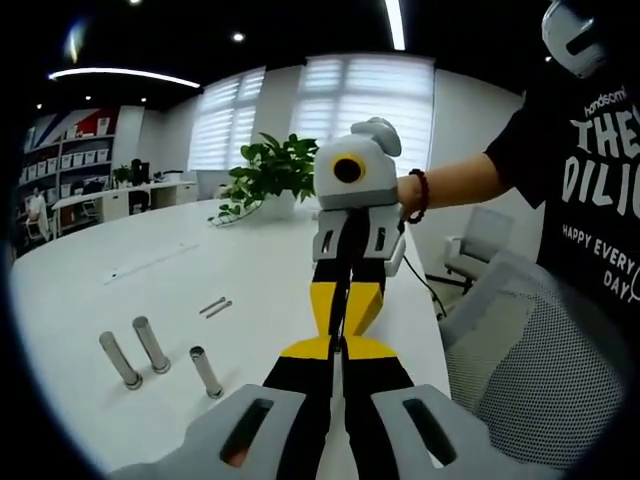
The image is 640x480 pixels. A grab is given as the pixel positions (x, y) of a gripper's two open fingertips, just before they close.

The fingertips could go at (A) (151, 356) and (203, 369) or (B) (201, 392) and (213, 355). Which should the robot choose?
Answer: B

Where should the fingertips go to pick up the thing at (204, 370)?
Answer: [[188, 377], [222, 367]]

